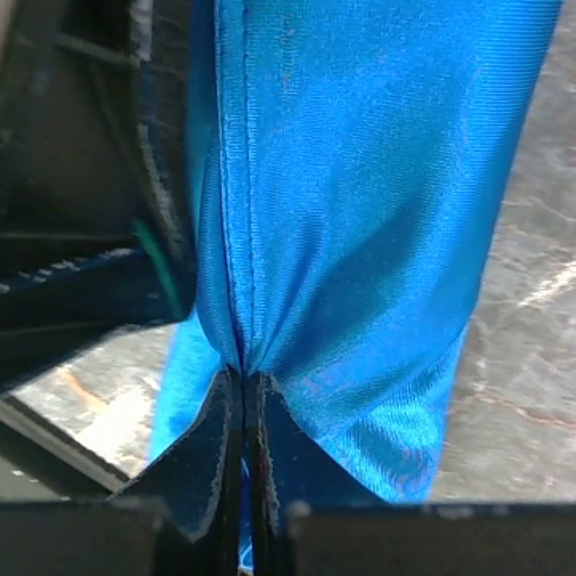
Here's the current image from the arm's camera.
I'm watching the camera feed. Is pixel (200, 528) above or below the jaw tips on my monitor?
In the 2D image, pixel (200, 528) is below the jaw tips.
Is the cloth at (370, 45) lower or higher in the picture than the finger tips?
The cloth at (370, 45) is higher in the picture.
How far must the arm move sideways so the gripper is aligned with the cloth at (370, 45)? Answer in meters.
0.028 meters to the right, more or less.
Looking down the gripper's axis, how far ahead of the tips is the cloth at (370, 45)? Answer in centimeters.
5.3 centimeters more.
